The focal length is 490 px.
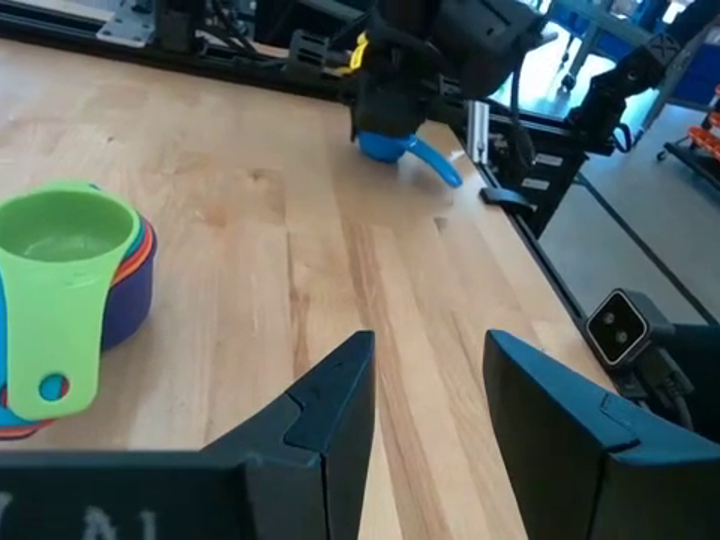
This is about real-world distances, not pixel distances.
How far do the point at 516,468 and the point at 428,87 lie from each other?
41.6 centimetres

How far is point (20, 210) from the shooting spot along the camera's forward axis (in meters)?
0.25

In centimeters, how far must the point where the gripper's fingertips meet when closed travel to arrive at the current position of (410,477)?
17.2

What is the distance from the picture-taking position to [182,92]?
1.811 feet

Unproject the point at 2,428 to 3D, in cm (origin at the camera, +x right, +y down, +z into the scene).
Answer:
(-13.4, 5.9, 18.6)

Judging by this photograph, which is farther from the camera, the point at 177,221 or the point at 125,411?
the point at 177,221

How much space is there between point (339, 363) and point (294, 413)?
0.064 feet

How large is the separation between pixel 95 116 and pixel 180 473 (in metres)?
0.52

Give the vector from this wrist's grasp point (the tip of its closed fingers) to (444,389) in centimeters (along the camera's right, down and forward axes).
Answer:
(3.9, 5.6, 19.8)

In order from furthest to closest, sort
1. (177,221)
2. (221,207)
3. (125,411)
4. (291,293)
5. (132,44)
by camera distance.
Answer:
(132,44), (221,207), (177,221), (291,293), (125,411)

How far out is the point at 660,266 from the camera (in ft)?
7.79

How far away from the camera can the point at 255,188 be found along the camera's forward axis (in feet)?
1.43

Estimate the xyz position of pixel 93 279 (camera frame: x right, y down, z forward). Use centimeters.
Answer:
(-12.1, 0.4, 22.6)

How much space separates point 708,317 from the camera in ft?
6.97

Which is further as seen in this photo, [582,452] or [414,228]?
[414,228]

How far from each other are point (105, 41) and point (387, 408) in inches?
21.18

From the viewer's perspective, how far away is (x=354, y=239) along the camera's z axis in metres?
0.41

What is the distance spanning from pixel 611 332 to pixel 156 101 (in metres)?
0.49

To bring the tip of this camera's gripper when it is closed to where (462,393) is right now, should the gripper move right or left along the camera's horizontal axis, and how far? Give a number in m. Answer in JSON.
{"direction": "right", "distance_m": 0.050}

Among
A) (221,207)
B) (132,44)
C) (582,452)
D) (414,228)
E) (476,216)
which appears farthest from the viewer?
(132,44)

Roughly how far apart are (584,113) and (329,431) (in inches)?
32.30

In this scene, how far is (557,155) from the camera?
2.454 feet

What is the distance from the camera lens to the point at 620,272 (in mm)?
2246

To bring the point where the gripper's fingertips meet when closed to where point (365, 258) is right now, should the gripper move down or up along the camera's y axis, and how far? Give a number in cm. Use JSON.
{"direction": "up", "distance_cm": 2.9}

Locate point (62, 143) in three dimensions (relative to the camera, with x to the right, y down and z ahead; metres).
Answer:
(-0.250, -0.107, 0.420)

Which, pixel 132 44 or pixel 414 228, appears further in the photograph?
pixel 132 44

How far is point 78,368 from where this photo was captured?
19.8 centimetres
